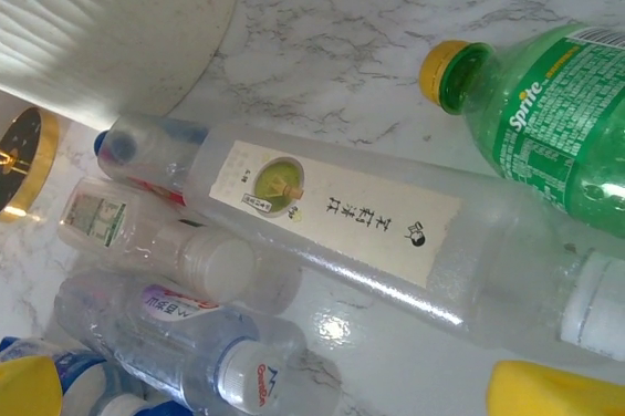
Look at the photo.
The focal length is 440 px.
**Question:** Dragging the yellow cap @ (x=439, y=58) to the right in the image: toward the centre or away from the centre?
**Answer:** away from the centre

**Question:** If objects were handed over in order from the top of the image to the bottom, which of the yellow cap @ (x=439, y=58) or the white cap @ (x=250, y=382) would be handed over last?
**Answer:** the white cap

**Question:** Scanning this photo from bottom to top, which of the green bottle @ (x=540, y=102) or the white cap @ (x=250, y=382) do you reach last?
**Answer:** the green bottle

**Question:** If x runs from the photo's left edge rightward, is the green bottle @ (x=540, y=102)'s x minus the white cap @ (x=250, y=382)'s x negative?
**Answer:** no

